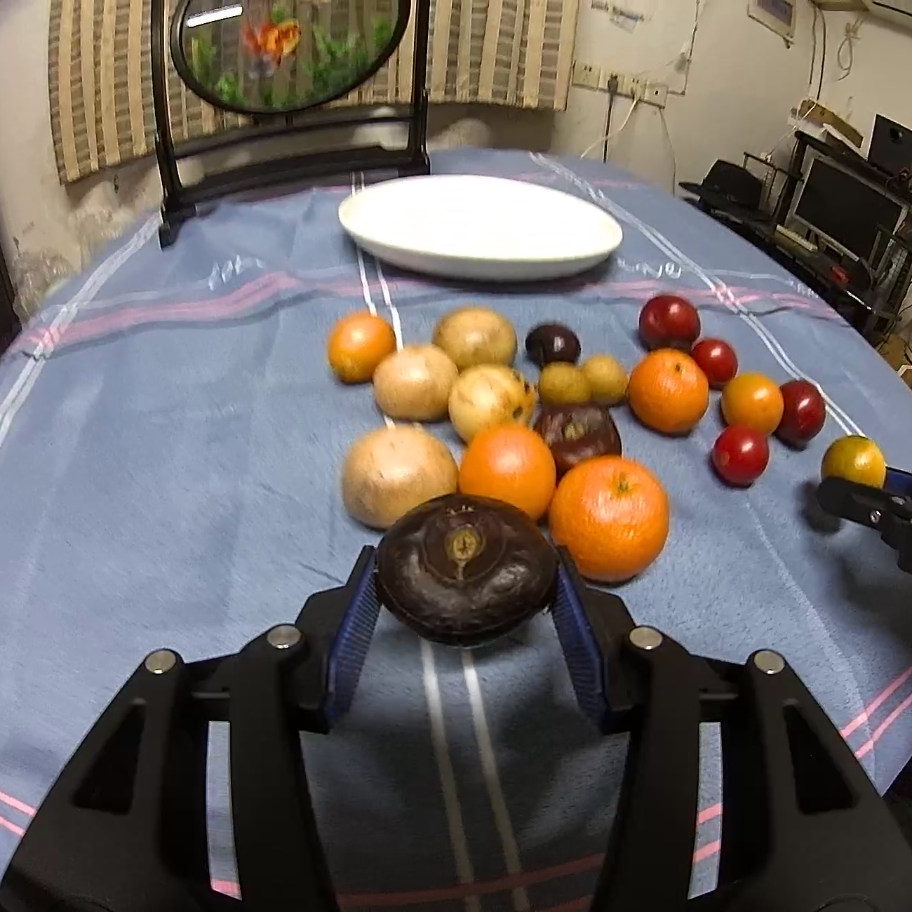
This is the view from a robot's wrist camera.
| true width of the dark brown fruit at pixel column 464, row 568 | 4 centimetres |
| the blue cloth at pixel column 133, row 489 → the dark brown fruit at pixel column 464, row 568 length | 17 centimetres |
